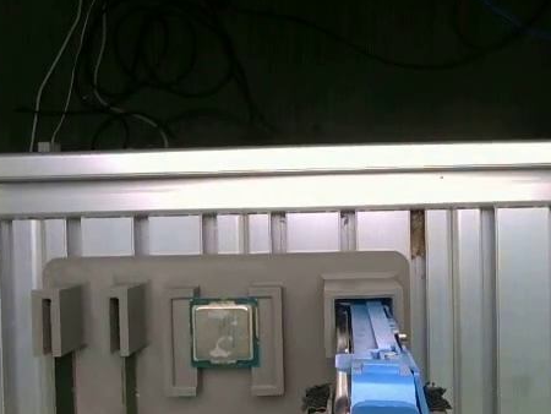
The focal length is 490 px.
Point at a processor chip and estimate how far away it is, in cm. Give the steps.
Position in the image: (222, 321)
Edges: (224, 299), (224, 365)
Span in pixels = 365 - 299 = 66 px
True span ~ 3.6 cm
Depth = focal length * true span / span in pixels = 490 * 3.6 / 66 = 26.7 cm
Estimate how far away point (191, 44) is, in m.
1.10
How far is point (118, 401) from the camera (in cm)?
27.0
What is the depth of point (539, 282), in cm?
27.8
